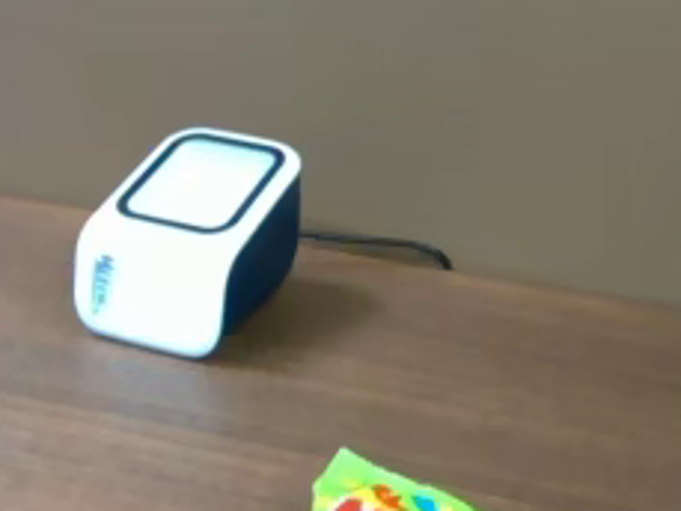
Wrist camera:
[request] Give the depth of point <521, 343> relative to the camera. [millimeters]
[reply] 552 mm.
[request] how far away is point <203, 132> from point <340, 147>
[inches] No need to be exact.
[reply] 4 in.
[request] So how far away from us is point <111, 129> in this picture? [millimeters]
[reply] 694 mm.
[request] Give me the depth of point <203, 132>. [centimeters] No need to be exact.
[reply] 59 cm.
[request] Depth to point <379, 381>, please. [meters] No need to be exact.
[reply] 0.51 m.
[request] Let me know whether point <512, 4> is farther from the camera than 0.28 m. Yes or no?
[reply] Yes.
